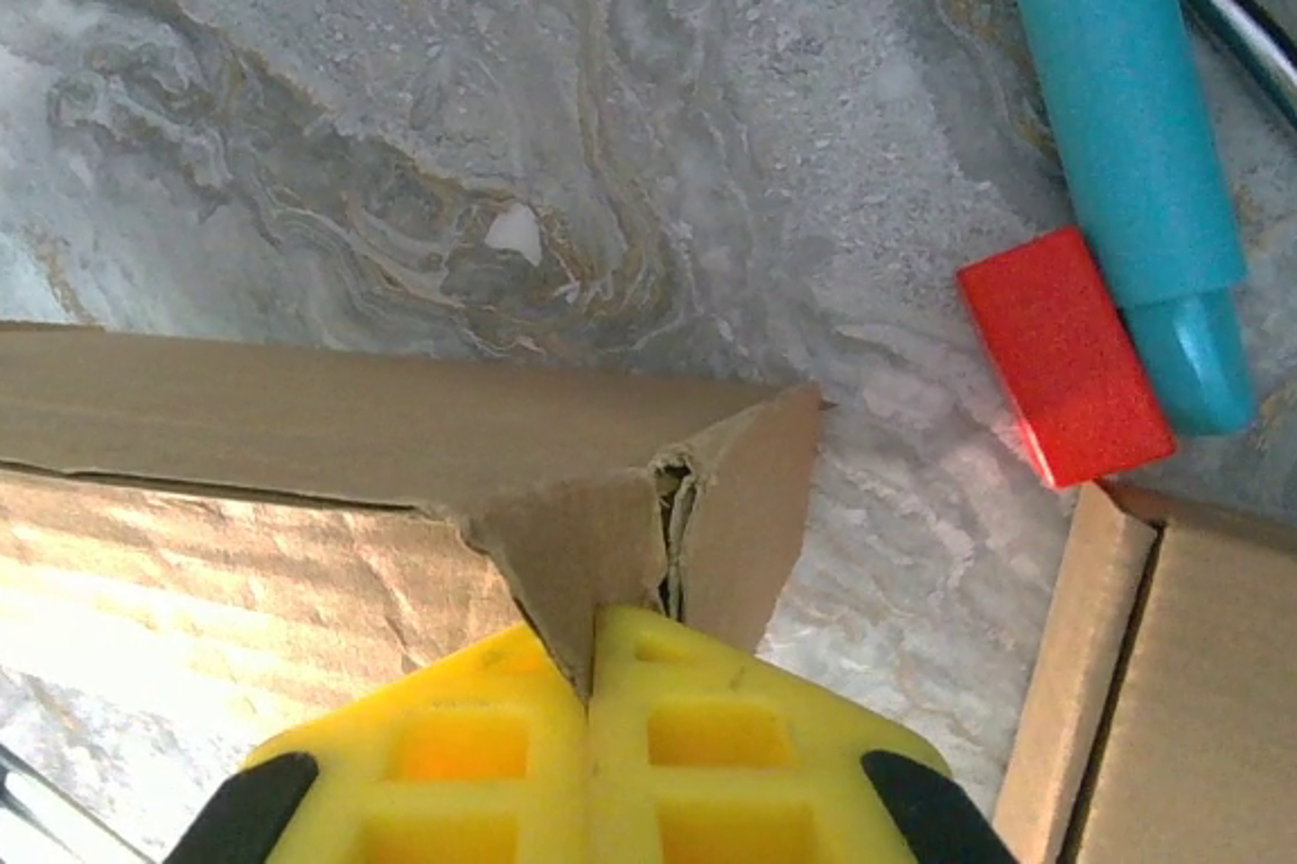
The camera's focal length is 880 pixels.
Can you tell how far the red block is from the camera? Answer: About 21.6 cm
What's the physical length of the red block? Answer: About 5.9 cm
